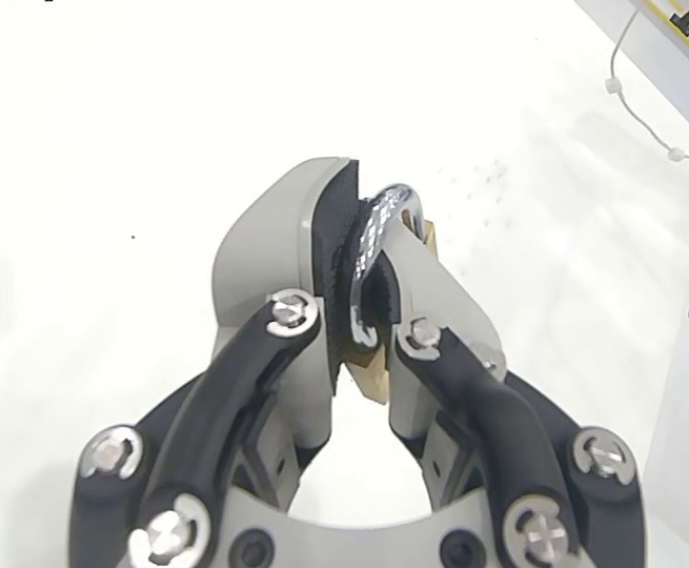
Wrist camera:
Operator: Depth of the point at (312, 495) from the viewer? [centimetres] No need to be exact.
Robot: 27 centimetres.
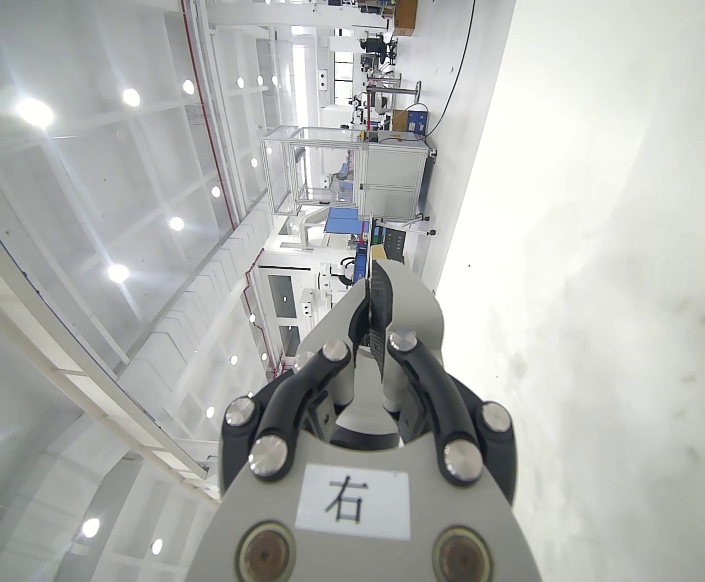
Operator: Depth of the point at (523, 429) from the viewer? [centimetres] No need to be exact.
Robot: 29 centimetres.
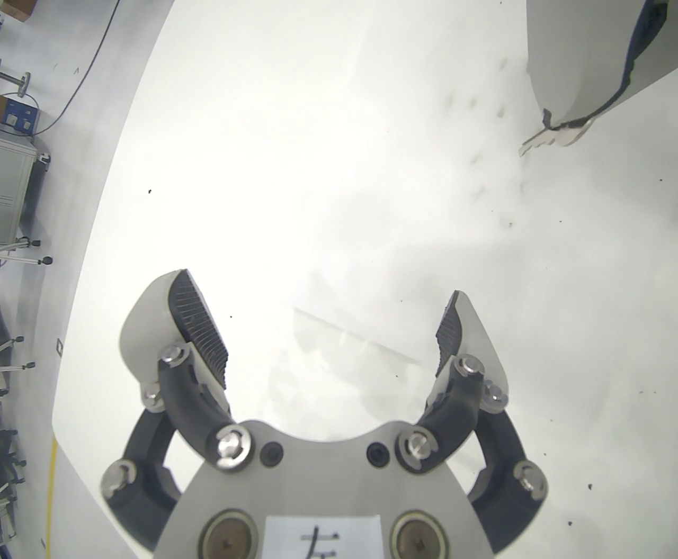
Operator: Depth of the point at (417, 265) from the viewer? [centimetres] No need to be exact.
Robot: 16 centimetres.
